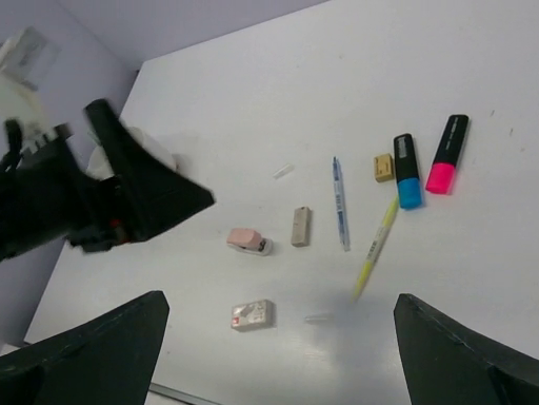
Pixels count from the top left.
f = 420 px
> How far does the pen located at (388, 216) sit to either side of the jaws in mm? A rough figure will do.
Something like 118 millimetres to the right.
> Looking at the image, how far left or right of the fingertips is the blue highlighter located at (410, 195) in mm? A rough figure will do.
139 millimetres to the right to line up with the blue highlighter located at (410, 195).
> How far is the pen located at (388, 216) from where the picture was taken in mm? A rough figure will do.
It's about 499 millimetres away.
> How far left or right should I steer the arm to line up with the pink eraser located at (244, 237) in mm? A rough figure will do.
It comes to 63 millimetres to the left.
> How far ahead along the tool axis is the blue highlighter located at (410, 195) from the TCP in mm? A rough figure will do.
Around 281 millimetres to go.
> What direction, left or right, puts the gripper in line with the pink highlighter located at (443, 173)?
Right, that's it.
> what's the forward distance to the pink eraser located at (244, 237) from the fingertips along the tool axis
Answer in mm. A rough figure will do.
Still 291 millimetres.
